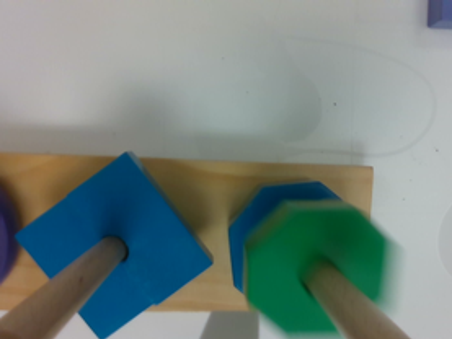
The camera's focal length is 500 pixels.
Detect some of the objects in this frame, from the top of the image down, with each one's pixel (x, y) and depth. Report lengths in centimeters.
1. wooden peg board: [208, 196], 28.1 cm
2. blue plastic block: [266, 199], 25.1 cm
3. blue plastic block: [123, 201], 24.1 cm
4. purple round block: [8, 225], 26.0 cm
5. green octagonal block: [279, 255], 20.7 cm

